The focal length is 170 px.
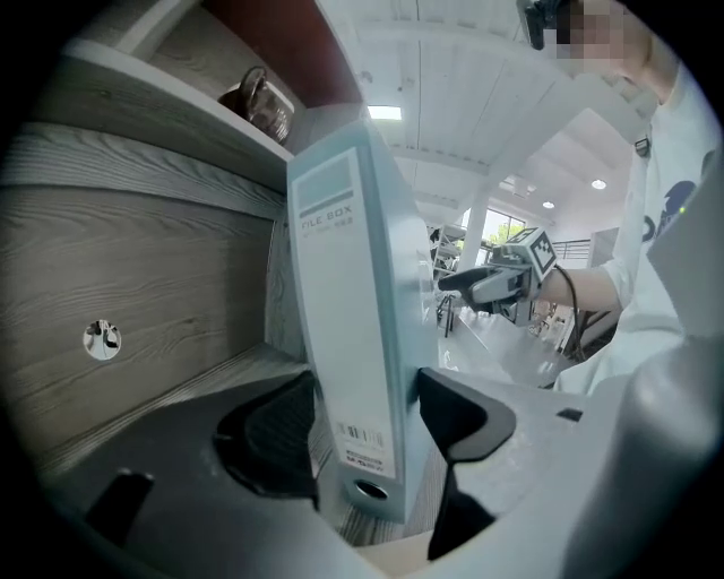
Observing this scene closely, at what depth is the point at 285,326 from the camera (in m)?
0.344

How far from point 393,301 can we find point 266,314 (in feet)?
1.234

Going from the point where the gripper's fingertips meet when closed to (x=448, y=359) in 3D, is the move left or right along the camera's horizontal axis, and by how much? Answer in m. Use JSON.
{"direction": "right", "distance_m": 1.154}

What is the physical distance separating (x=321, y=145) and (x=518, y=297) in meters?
0.302

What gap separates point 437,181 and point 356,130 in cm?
429.1

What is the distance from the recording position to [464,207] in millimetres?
3780

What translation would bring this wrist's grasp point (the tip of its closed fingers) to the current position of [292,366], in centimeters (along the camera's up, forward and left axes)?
(-10.9, 20.3, 15.3)

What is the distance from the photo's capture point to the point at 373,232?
62 mm

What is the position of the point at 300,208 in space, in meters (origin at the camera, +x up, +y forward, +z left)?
(0.036, 0.072, 0.029)

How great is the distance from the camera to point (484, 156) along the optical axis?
6.739 ft

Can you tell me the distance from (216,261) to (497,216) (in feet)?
19.097

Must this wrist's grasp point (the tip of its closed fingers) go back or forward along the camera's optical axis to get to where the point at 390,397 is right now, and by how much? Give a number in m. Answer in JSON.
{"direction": "back", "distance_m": 0.044}

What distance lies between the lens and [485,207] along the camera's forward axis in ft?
9.021

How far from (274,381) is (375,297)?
56mm

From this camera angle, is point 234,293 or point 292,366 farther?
point 292,366

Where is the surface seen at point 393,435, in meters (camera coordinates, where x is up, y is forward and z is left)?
(-0.073, 0.068, -0.014)

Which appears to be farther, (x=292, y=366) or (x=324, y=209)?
(x=292, y=366)

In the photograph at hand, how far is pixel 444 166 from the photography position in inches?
103.93

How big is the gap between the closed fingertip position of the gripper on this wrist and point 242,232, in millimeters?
301

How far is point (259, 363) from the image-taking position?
295 millimetres

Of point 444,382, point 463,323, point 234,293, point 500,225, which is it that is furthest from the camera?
point 500,225

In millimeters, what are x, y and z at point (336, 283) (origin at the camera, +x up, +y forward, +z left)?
(2, 70, 11)

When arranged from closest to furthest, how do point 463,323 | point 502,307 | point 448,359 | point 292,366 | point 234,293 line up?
point 502,307 → point 234,293 → point 292,366 → point 448,359 → point 463,323

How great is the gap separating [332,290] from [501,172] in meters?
3.634

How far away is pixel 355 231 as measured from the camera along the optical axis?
64 mm

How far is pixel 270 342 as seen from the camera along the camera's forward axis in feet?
1.186

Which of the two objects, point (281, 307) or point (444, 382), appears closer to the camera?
point (444, 382)
